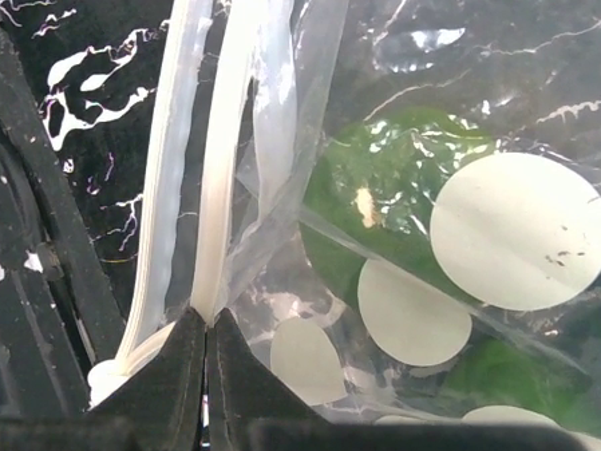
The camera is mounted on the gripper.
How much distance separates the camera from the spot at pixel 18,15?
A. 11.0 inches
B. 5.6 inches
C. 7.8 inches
A

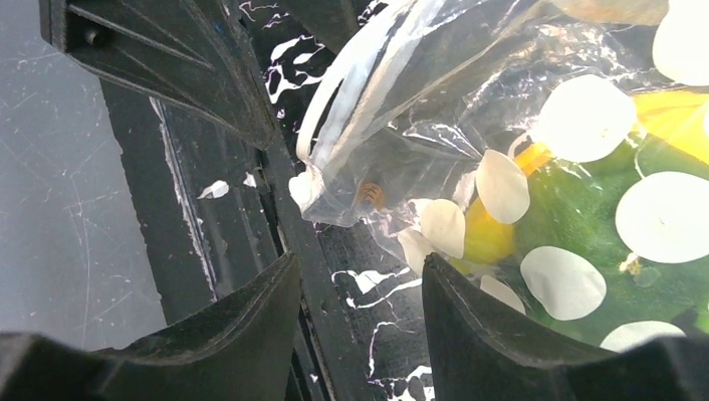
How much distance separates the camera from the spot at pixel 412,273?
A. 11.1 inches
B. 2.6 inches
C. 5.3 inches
A

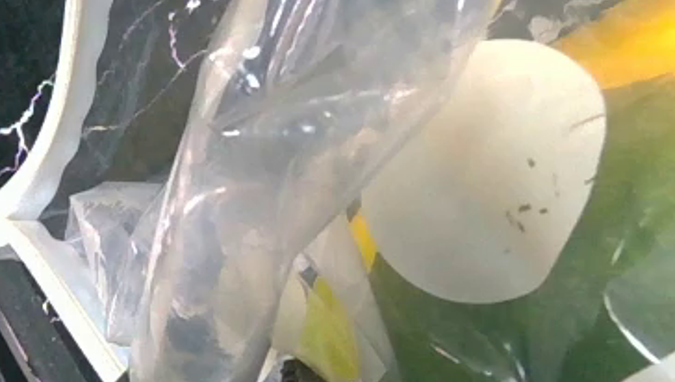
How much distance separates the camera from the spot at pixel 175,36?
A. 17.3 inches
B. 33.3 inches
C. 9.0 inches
C

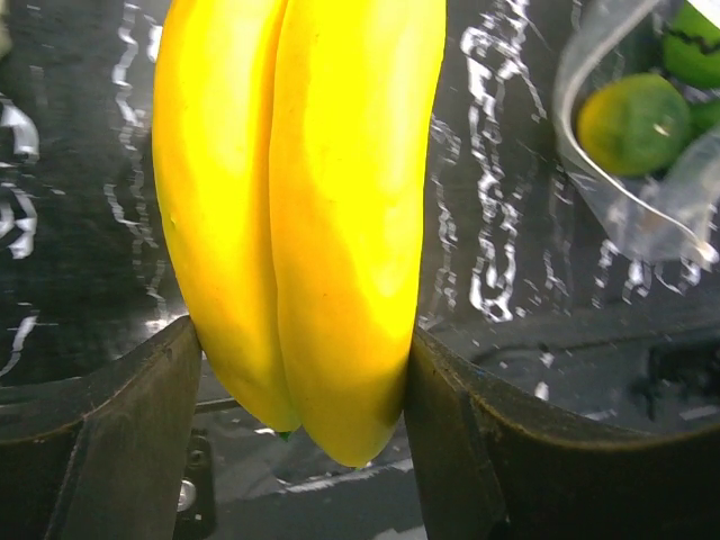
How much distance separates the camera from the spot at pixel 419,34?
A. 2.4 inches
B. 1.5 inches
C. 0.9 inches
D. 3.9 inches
D

